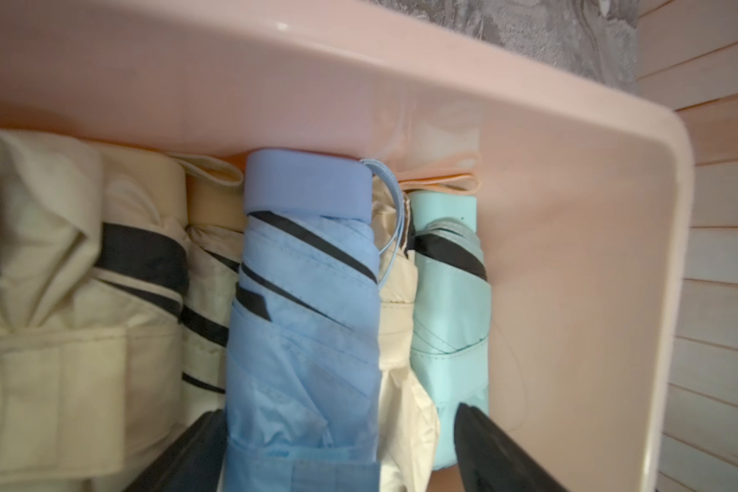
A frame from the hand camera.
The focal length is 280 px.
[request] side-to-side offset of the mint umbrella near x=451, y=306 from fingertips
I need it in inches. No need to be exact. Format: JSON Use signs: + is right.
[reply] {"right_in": 2}
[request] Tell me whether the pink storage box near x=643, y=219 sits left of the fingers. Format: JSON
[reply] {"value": false}
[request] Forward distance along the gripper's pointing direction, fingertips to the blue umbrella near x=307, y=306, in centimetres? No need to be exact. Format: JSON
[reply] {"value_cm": 1}
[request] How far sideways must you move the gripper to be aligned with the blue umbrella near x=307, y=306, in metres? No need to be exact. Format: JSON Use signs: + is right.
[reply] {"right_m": -0.01}
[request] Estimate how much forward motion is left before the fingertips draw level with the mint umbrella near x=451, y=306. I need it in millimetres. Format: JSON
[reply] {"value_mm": 61}
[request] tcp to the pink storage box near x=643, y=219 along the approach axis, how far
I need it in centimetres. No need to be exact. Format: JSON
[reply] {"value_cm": 5}
